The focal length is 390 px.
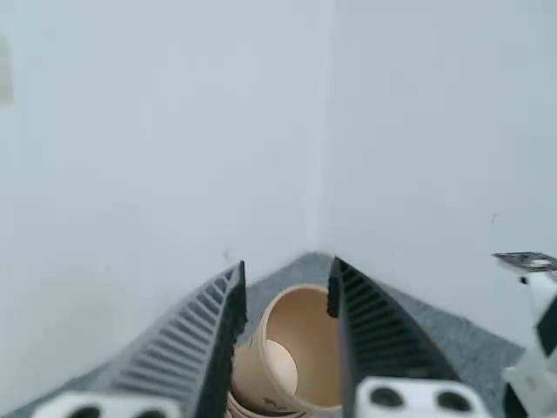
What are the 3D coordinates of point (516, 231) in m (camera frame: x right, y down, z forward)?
(0.331, 0.030, 0.546)

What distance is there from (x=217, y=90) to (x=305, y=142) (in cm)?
21.6

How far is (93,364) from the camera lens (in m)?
0.495

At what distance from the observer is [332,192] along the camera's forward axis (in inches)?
28.07

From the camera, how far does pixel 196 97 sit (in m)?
0.491

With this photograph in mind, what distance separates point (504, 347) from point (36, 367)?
0.610 metres

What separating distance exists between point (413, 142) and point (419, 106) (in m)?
0.053

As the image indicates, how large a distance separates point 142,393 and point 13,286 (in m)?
0.406

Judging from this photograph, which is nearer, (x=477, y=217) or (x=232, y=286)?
(x=232, y=286)

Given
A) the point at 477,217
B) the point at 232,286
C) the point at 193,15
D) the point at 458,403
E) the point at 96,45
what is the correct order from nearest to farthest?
the point at 458,403 < the point at 232,286 < the point at 96,45 < the point at 193,15 < the point at 477,217

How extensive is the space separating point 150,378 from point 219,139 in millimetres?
476

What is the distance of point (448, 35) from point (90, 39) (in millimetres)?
449

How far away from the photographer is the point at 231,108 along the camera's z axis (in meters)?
0.538

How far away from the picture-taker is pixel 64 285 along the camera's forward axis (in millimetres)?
441

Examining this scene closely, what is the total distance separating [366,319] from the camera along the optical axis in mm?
101

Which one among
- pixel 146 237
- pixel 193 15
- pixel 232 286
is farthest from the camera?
pixel 146 237

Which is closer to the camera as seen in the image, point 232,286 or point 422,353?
point 422,353

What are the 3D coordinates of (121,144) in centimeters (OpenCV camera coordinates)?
(-17.3, -7.3, 43.8)

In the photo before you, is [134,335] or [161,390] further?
[134,335]

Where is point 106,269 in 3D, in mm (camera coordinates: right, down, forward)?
(-205, 72, 473)

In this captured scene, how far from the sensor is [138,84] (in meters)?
0.431

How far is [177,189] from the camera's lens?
0.510 m

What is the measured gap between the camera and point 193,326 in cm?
9.9
